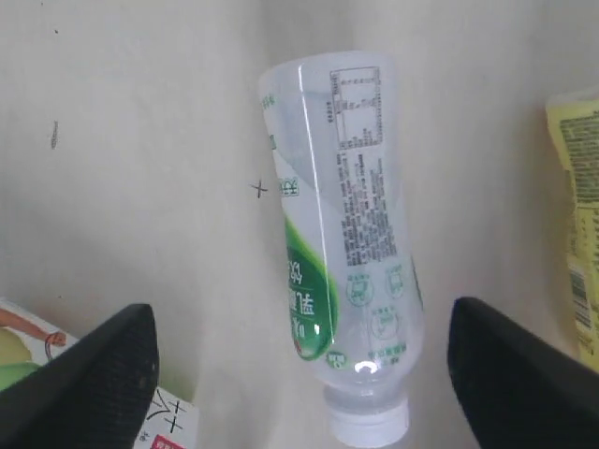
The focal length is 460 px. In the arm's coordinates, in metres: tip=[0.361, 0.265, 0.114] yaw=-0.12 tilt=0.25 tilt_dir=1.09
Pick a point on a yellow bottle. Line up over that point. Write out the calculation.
Yellow bottle: pixel (582, 261)
Going straight down, the gripper lands at: (273, 235)
Offset right in the image ≈ 0.161 m
Offset up in the image ≈ -0.007 m
Image right, in the arm's axes = (cos(yaw), sin(yaw)) = (cos(-0.12), sin(-0.12)) = (0.993, -0.120)
Image up, in the arm's axes = (-sin(yaw), cos(yaw)) = (0.120, 0.993)
Move = offset right · image right + offset up · image up = 0.161 · (0.993, -0.120) + (-0.007) · (0.120, 0.993) = (0.159, -0.026) m
New position = tip + move = (0.361, 0.265) + (0.159, -0.026) = (0.520, 0.239) m
Distance to move = √(0.159² + (-0.026)²) = 0.161 m
Lined up before the move (within 0.02 m)? 0.161 ≥ 0.02, so no
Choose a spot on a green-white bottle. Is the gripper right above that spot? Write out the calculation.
Green-white bottle: pixel (343, 235)
Going straight down, the gripper lands at: (273, 235)
Offset right in the image ≈ 0.024 m
Offset up in the image ≈ 0.014 m
Image right, in the arm's axes = (cos(yaw), sin(yaw)) = (cos(-0.12), sin(-0.12)) = (0.993, -0.120)
Image up, in the arm's axes = (-sin(yaw), cos(yaw)) = (0.120, 0.993)
Move = offset right · image right + offset up · image up = 0.024 · (0.993, -0.120) + 0.014 · (0.120, 0.993) = (0.026, 0.011) m
New position = tip + move = (0.361, 0.265) + (0.026, 0.011) = (0.387, 0.276) m
Distance to move = √(0.026² + 0.011²) = 0.028 m
Lined up (within 0.02 m)? 0.028 ≥ 0.02, so no
